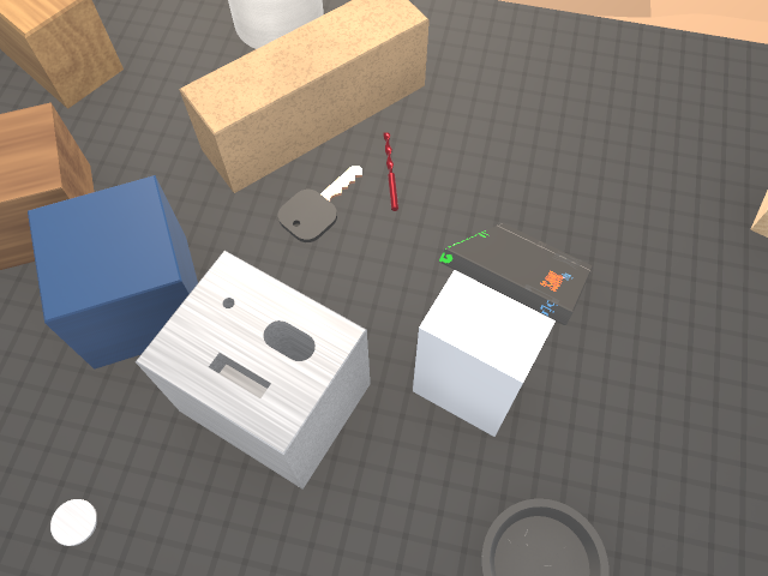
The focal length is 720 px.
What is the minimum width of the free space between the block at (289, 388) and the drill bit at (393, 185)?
approximately 8.9 cm
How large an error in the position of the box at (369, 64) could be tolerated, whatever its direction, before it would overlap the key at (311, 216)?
approximately 2.1 cm
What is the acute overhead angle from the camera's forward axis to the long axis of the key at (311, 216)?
approximately 43 deg
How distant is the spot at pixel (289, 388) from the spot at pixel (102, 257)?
approximately 10.7 cm
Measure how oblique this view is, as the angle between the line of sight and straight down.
approximately 26 deg
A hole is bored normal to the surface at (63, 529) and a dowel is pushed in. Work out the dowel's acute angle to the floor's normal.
approximately 0 deg
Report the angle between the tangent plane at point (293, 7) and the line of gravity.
approximately 0 deg
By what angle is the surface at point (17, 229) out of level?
approximately 90 deg
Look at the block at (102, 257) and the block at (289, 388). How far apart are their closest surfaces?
approximately 1.1 cm
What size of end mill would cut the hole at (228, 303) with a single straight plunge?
approximately 0.5 cm
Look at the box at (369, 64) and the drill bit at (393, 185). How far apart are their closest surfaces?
approximately 1.5 cm
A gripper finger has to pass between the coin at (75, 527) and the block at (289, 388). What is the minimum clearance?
approximately 5.5 cm
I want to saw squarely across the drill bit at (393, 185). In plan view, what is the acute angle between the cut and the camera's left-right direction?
approximately 4 deg
